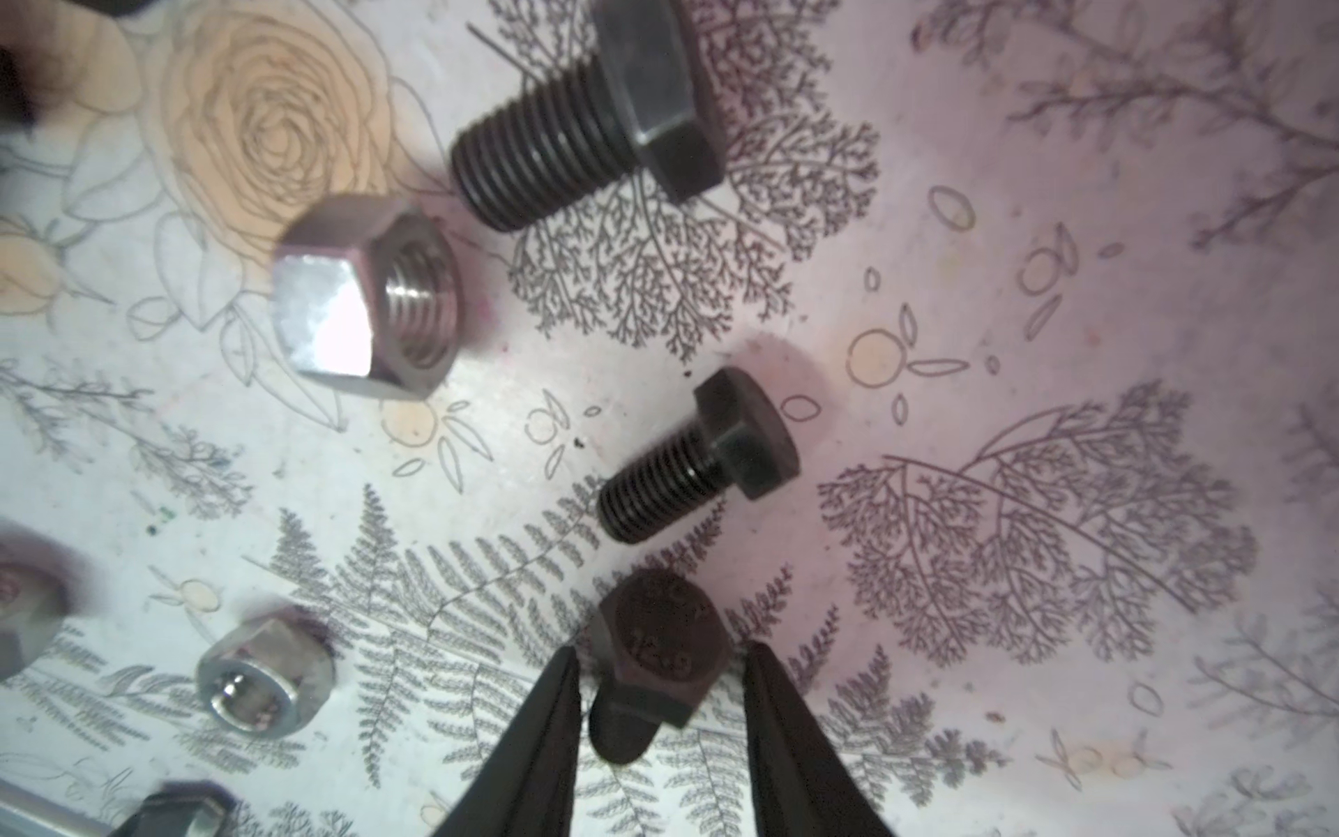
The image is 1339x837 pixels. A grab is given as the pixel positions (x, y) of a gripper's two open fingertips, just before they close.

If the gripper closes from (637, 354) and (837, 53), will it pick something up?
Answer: No

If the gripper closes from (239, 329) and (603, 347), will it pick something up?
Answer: Yes

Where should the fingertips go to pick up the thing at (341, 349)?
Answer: [[364, 492], [494, 20]]

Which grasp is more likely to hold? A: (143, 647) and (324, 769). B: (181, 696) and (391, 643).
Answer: B

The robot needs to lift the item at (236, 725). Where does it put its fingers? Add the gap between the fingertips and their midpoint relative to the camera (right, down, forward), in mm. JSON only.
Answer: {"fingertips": [[187, 593], [365, 734]], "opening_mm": 47, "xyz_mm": [-84, 53, 103]}

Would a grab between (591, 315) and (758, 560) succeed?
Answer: Yes

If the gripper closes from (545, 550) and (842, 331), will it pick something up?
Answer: Yes

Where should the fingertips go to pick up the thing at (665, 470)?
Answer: [[612, 337], [738, 544]]

